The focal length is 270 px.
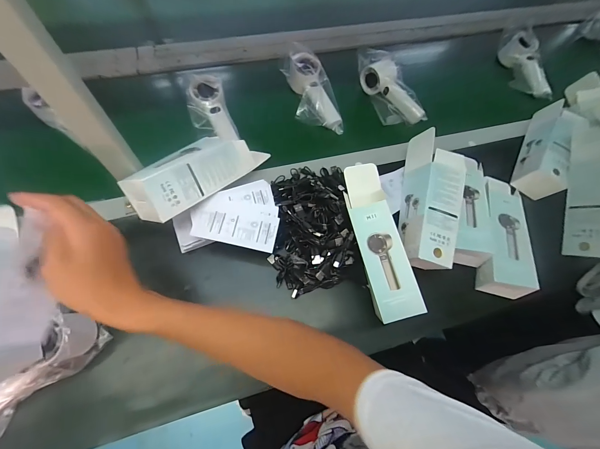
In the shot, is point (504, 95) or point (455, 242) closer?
point (455, 242)

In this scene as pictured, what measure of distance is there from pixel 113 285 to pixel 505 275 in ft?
1.626

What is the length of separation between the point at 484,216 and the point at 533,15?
674mm

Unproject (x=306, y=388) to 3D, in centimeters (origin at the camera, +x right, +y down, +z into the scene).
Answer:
(0.6, 17.2, 28.9)

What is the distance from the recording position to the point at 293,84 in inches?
22.88

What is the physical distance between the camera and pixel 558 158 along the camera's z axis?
0.503 m

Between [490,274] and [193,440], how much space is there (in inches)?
45.15

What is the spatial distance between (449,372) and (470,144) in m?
0.637

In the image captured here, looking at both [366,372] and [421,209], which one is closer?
[366,372]

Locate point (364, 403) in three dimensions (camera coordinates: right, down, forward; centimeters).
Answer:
(5.5, 15.5, 23.7)

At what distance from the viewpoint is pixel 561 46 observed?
87.6cm

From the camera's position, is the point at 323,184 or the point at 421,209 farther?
the point at 323,184

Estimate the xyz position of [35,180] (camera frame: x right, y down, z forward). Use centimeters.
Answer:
(-62.1, -10.4, 64.5)

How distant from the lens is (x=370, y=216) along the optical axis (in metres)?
0.379

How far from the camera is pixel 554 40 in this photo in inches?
35.39

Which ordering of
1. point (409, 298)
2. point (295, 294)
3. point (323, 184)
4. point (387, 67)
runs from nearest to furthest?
point (409, 298) → point (295, 294) → point (323, 184) → point (387, 67)

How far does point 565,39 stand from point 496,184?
807 mm

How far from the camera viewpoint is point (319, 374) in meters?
0.288

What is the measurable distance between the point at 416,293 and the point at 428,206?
0.447 ft

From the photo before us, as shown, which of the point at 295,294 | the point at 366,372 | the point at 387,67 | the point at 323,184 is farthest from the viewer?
the point at 387,67

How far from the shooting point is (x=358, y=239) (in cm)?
37.5

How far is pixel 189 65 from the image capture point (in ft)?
1.988

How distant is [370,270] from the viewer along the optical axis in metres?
0.370
